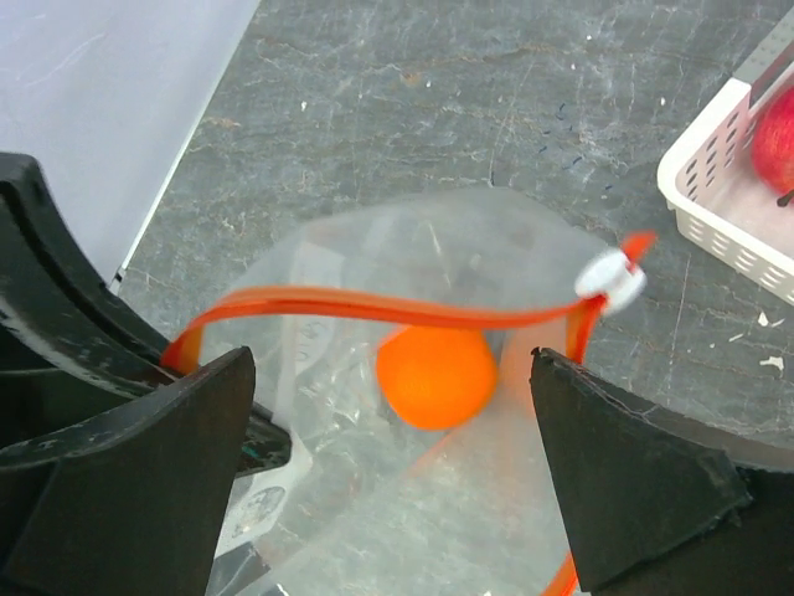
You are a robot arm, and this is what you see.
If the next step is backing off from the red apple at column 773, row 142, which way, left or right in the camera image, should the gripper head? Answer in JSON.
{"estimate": "left"}

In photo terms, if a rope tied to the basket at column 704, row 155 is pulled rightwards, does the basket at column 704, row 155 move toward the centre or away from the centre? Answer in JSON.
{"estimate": "away from the centre"}

